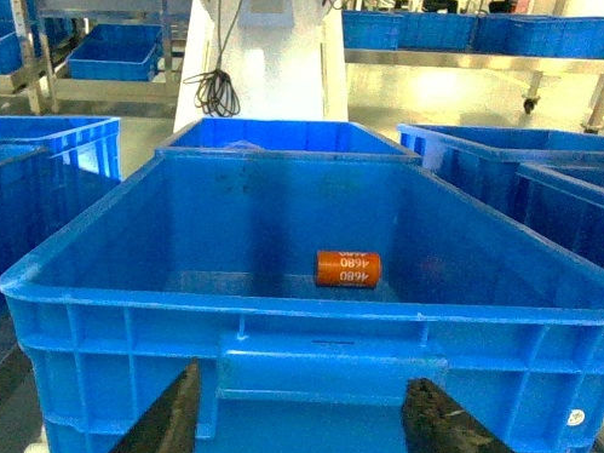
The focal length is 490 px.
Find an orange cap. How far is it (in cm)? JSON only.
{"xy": [347, 267], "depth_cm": 59.9}
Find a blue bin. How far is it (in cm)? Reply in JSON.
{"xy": [246, 322], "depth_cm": 22.1}
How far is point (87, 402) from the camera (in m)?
0.24
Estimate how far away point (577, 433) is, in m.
0.25
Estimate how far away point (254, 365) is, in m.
0.22
